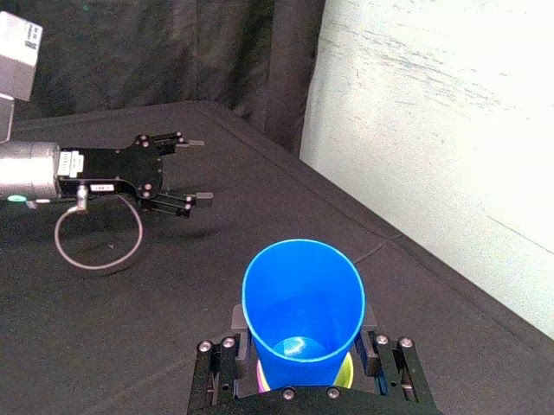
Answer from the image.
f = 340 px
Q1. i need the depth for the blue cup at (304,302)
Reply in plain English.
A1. Approximately 0.198 m.

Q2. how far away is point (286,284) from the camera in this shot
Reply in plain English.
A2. Roughly 0.191 m from the viewpoint.

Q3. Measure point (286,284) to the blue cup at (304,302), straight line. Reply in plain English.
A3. The distance is about 0.018 m.

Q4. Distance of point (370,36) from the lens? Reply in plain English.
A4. It's roughly 0.752 m from the lens.

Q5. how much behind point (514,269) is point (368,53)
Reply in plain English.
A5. Looks like 0.132 m.

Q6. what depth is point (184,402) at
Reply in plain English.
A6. Roughly 0.283 m from the viewpoint.

